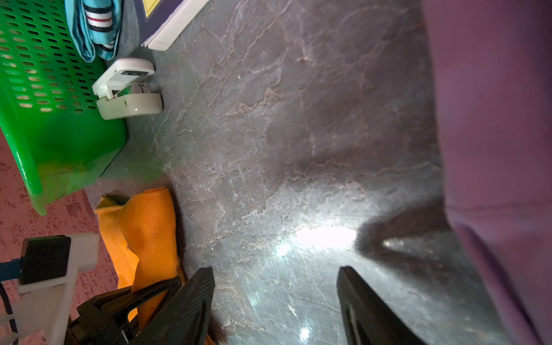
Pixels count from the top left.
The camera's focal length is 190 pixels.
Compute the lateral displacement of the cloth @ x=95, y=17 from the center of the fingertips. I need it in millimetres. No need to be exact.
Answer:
Approximately 165 millimeters left.
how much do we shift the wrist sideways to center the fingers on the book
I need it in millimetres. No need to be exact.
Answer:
Looks like 75 millimeters left.
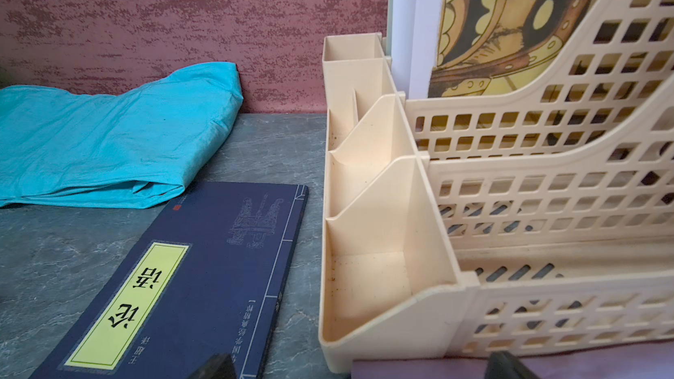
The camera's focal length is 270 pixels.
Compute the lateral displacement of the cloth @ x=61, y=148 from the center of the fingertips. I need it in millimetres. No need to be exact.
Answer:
Approximately 353 millimeters left.
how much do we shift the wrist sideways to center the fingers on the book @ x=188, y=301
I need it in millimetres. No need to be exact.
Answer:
Looks like 128 millimeters left.
